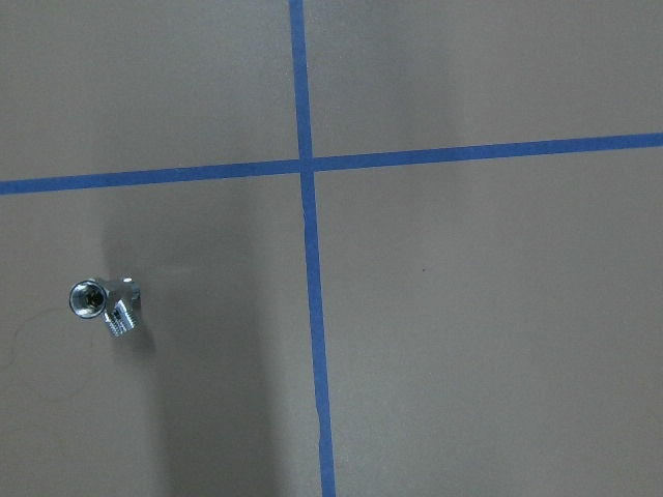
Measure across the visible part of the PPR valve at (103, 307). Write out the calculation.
Real span ~ 4.4 cm
Endpoints: (70, 307), (135, 307)
Span in pixels = 135 - 70 = 65 px
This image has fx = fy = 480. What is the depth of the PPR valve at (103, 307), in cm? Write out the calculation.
Depth = focal length * real span / span in pixels = 480 * 4.4 / 65 = 32.5 cm
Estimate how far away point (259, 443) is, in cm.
36.0
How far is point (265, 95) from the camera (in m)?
0.357
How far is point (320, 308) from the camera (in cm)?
35.9
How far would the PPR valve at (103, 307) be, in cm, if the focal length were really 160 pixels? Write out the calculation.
Depth = focal length * real span / span in pixels = 160 * 4.4 / 65 = 10.8 cm
